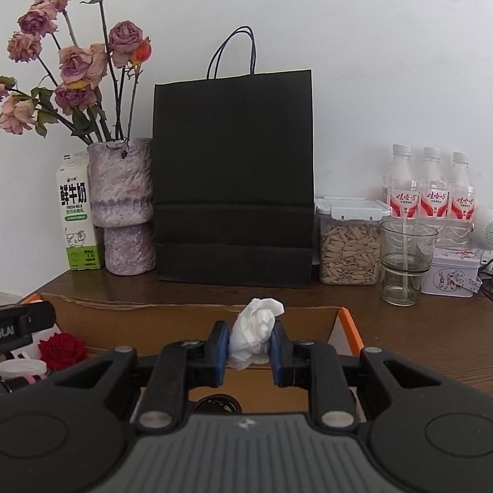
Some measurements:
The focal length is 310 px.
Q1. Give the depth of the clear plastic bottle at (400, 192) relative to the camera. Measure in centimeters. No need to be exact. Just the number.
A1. 46

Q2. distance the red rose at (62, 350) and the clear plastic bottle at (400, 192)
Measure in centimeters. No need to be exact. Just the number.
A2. 52

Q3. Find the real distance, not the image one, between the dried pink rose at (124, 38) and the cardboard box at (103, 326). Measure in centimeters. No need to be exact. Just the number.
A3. 39

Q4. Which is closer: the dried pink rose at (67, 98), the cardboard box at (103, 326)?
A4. cardboard box

